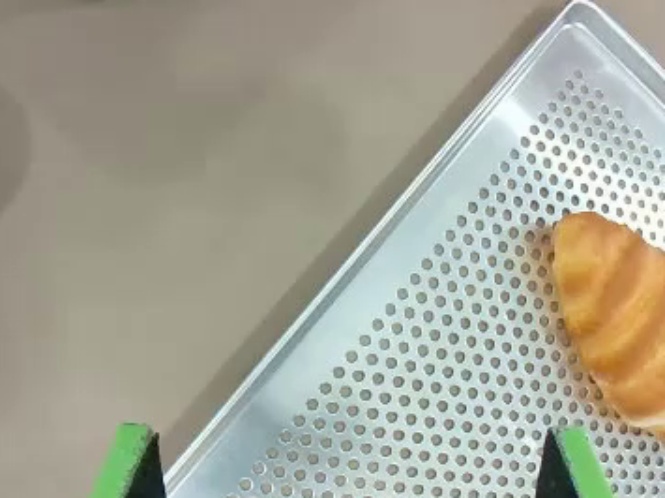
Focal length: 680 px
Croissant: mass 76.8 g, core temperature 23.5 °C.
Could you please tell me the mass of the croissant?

76.8 g

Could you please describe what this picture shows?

A golden-brown croissant sits on a perforated silver metal tray on a plain greyish-beige surface, with two green-and-black gripper fingertips visible at the bottom edge.

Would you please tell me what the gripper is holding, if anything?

The gripper is not holding anything.

Say the depth of the desk at x=188, y=148.

10.4 inches.

Give the 3D distance separating the desk at x=188, y=148 and point x=619, y=287.

7.1 inches.

Camera distance of point x=379, y=371?

10.4 inches.

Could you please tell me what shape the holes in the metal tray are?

The holes are round.

Can you tell how far the perforated tray at x=375, y=337 is from the camera?

10.5 inches.

